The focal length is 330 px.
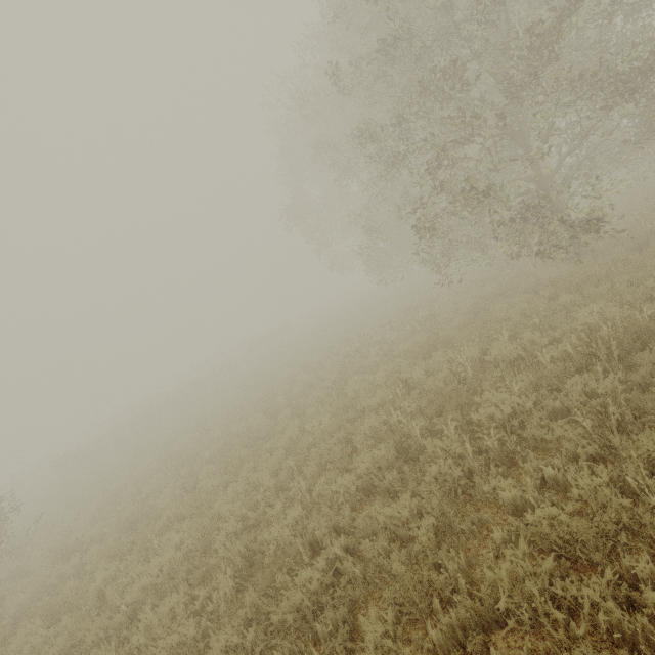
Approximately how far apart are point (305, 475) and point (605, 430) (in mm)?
5573

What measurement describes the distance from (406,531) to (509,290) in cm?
934

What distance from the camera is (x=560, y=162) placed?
10422mm

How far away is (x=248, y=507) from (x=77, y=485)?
17.3m

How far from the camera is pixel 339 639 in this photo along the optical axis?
135 inches

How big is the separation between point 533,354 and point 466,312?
15.0ft

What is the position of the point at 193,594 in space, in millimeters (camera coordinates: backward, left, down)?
(-5457, 2225, 4442)

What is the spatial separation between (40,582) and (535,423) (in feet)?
39.3

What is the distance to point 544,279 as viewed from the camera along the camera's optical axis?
32.9ft

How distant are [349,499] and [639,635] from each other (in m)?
3.84

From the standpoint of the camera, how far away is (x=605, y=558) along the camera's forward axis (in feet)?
10.3

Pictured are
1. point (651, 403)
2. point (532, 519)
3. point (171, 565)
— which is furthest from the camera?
point (171, 565)

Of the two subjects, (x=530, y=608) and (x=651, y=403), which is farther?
(x=651, y=403)

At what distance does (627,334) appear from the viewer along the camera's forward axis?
5.79 meters

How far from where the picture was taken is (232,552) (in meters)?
5.41

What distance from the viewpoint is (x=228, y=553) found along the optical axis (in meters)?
5.30

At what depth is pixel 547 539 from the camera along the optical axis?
335 centimetres

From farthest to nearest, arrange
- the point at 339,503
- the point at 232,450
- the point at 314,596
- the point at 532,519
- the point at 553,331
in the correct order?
the point at 232,450 → the point at 553,331 → the point at 339,503 → the point at 314,596 → the point at 532,519

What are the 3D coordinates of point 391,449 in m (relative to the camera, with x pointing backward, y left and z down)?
(-5.82, -1.14, 2.17)

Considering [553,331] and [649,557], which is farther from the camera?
[553,331]

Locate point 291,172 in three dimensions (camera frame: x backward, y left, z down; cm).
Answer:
(-2777, 308, -1315)

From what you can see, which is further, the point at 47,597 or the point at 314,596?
the point at 47,597
